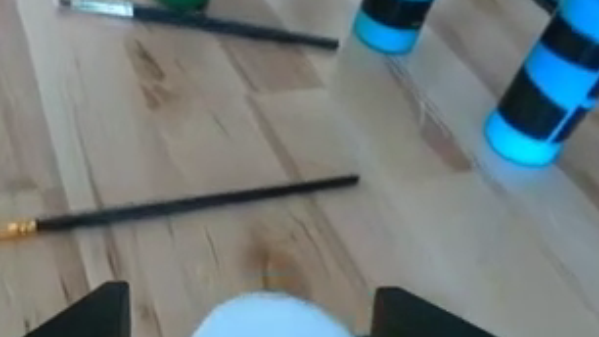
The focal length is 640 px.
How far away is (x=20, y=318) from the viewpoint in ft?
0.597

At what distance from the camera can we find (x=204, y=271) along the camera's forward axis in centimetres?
21.5

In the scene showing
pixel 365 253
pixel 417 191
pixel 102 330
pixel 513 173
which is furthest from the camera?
pixel 513 173

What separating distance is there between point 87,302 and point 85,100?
18.5 cm

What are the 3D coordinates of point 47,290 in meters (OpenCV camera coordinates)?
(-0.081, 0.039, 0.191)

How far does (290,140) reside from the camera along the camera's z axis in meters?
0.276

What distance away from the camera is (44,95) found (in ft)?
0.842

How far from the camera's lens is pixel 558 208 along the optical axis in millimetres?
289

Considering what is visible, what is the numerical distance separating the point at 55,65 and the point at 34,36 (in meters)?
0.024

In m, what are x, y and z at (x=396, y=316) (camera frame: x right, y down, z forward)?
(0.014, 0.022, 0.096)

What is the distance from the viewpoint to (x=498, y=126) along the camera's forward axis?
0.305m

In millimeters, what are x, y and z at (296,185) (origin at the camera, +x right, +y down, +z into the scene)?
(-2, 7, 252)

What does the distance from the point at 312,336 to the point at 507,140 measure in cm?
23.2

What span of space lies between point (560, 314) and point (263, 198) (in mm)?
116

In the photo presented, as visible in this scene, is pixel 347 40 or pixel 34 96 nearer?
pixel 34 96

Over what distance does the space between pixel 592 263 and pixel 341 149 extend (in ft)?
0.356

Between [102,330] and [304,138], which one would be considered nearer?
[102,330]

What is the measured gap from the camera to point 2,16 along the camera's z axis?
289 mm

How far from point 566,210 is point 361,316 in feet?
0.392

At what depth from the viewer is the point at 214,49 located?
31.1 cm

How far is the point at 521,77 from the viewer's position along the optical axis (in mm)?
292

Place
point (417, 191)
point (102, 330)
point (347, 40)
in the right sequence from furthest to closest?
point (347, 40) > point (417, 191) > point (102, 330)

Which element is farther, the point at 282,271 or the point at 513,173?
the point at 513,173
